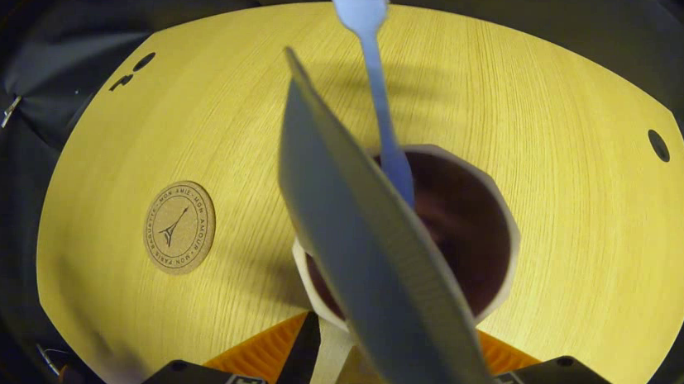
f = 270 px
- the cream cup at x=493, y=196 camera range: 0.09 meters
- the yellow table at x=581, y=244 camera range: 0.15 meters
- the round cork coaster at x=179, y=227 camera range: 0.21 meters
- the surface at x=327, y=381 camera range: 0.15 meters
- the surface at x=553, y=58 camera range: 0.22 meters
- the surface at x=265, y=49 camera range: 0.27 meters
